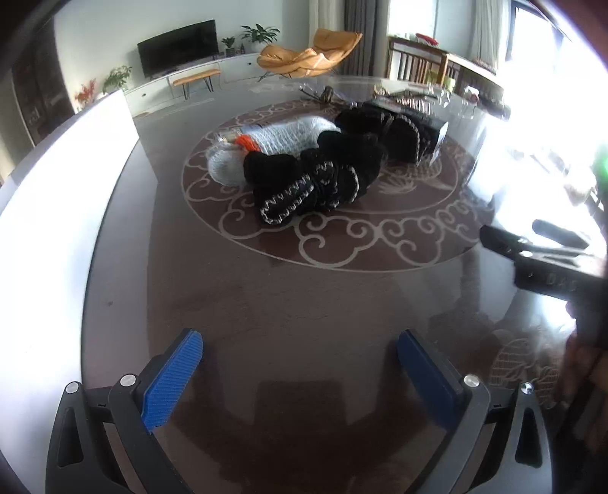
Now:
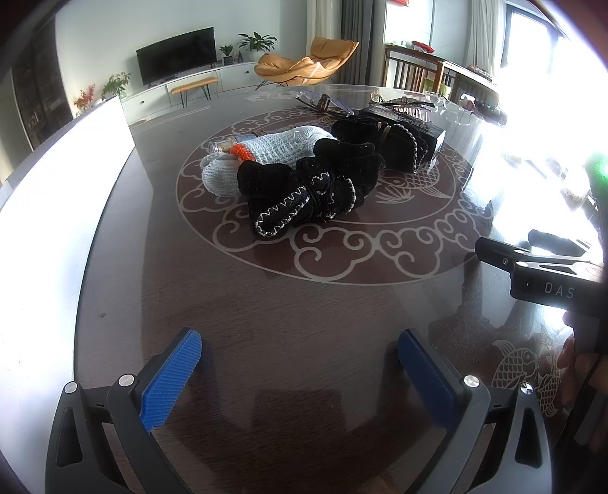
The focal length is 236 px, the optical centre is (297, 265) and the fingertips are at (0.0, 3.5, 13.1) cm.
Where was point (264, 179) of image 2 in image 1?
[269, 169]
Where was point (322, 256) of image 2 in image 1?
[325, 243]
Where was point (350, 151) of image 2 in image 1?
[353, 142]
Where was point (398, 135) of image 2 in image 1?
[400, 127]
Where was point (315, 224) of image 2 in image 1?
[319, 213]
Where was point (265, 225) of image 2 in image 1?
[270, 213]
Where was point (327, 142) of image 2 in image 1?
[331, 133]
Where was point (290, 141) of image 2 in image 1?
[295, 132]
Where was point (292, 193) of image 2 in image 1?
[296, 183]
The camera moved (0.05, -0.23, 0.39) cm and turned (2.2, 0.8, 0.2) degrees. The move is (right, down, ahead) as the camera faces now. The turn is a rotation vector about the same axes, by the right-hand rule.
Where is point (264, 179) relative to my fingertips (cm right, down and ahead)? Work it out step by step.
Match in image 1: (269, 169)
Lens distortion: small
Without the rotation = (269, 169) rotated by (-2.2, -0.8, -0.2) degrees = (266, 179)
Disparity in x = 266 − 264 = 2 px, too small to triangulate
Estimated depth ≈ 12.5 cm
Right of the camera ≈ -1.8 cm
Down from the camera ≈ -4.9 cm
Offset = (right, down, depth) − fingertips = (-1.8, -4.9, 12.5) − (0.0, 3.5, 13.1) = (-1.8, -8.4, -0.6) cm
Is that point where the fingertips would close? no
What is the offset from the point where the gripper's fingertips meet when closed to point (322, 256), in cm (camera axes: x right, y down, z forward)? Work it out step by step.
Match in image 1: (325, 243)
Lens distortion: small
Without the rotation = (325, 243) rotated by (-2.2, -0.8, -0.2) degrees = (322, 252)
Disparity in y = 252 − 256 = -4 px, too small to triangulate
Estimated depth ≈ 13.9 cm
Right of the camera = (x − centre x) × depth ÷ focal length = (322 − 297) × 13.9 ÷ 236 = 1.5 cm
Down from the camera = (y − centre y) × depth ÷ focal length = (256 − 265) × 13.9 ÷ 236 = -0.5 cm
Offset = (right, down, depth) − fingertips = (1.5, -0.5, 13.9) − (0.0, 3.5, 13.1) = (1.5, -4.0, 0.8) cm
Is that point where the fingertips would close? no
